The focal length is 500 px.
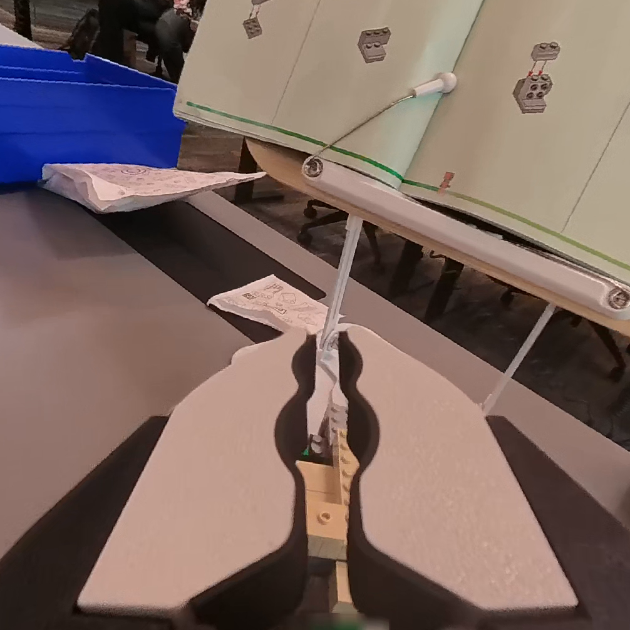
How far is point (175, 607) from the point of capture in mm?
60

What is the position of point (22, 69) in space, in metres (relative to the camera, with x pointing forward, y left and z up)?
(0.719, 0.386, 0.317)

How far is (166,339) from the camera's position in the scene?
0.420 m

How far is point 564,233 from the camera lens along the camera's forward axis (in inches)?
10.73

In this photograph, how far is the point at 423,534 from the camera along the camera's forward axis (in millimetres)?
69

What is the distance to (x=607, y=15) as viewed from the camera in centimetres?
27.6

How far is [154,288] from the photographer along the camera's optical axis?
48.4 cm

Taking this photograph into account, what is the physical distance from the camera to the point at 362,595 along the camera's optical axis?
72 millimetres

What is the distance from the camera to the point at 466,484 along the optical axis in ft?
0.256

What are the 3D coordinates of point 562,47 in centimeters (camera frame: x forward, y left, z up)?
(28.2, -13.2, 13.9)

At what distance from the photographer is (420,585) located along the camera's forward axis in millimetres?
62
